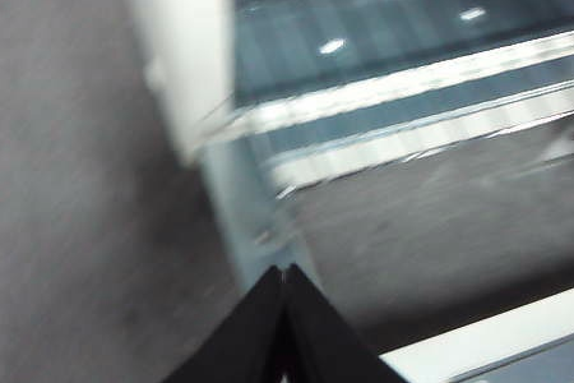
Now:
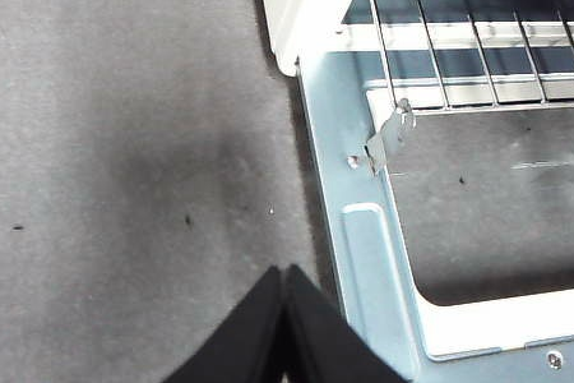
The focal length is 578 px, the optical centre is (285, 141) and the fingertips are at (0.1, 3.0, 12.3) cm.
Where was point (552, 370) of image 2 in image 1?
out of view
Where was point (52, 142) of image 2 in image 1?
out of view
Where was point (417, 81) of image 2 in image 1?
[321, 146]
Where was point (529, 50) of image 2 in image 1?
[434, 92]
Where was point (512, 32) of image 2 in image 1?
[412, 79]
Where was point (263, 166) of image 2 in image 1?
[194, 253]
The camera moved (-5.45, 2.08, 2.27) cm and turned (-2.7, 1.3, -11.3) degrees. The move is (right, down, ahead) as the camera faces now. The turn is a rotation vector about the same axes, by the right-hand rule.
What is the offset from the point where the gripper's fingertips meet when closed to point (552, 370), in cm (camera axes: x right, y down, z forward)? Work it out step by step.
In image 1: out of view, so can't triangulate
Depth by eye ≈ 23.7 cm
Right of the camera = (x − centre x) × depth ÷ focal length = (552 − 285) × 23.7 ÷ 578 = 10.9 cm
Down from the camera = (y − centre y) × depth ÷ focal length = (370 − 141) × 23.7 ÷ 578 = 9.4 cm
From the fingertips = (right, down, depth) − fingertips = (10.9, 9.4, 23.7) − (0.1, 3.0, 12.3) = (10.8, 6.4, 11.4) cm
Between the fingers? no
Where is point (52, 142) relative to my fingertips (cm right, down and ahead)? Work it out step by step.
In image 1: out of view, so can't triangulate
Depth by eye ≈ 27.9 cm
Right of the camera = (x − centre x) × depth ÷ focal length = (52 − 285) × 27.9 ÷ 578 = -11.2 cm
Down from the camera = (y − centre y) × depth ÷ focal length = (142 − 141) × 27.9 ÷ 578 = 0.0 cm
From the fingertips = (right, down, depth) − fingertips = (-11.2, 0.0, 27.9) − (0.1, 3.0, 12.3) = (-11.3, -3.0, 15.6) cm
Between the fingers? no
